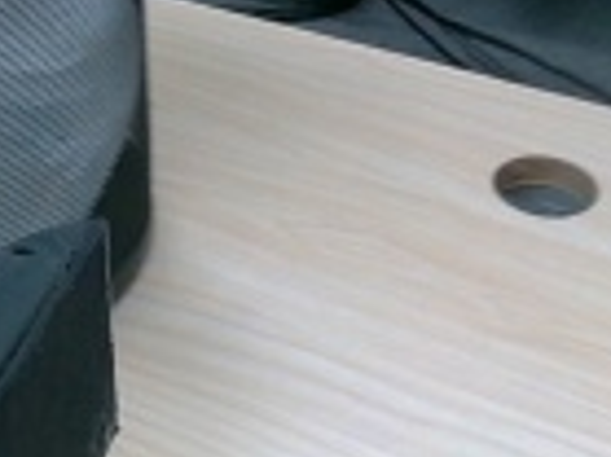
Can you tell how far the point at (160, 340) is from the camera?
Close to 0.378 metres.

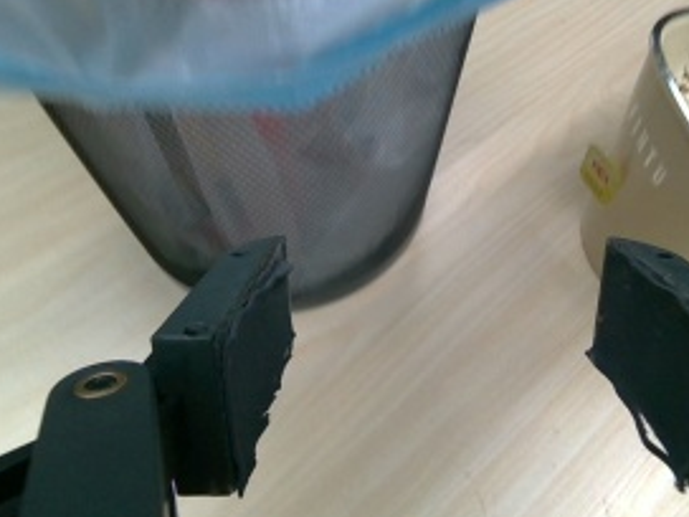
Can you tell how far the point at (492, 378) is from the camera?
Close to 0.300 metres.

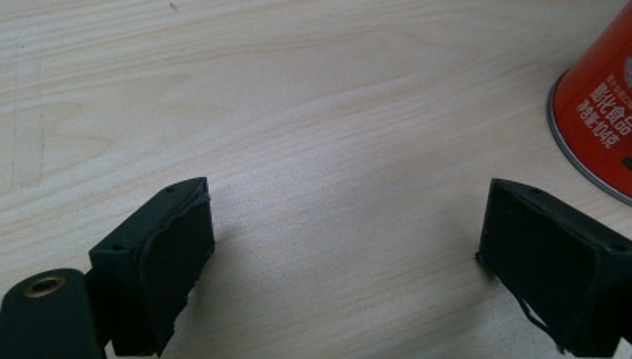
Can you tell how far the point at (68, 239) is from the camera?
Close to 0.106 metres.

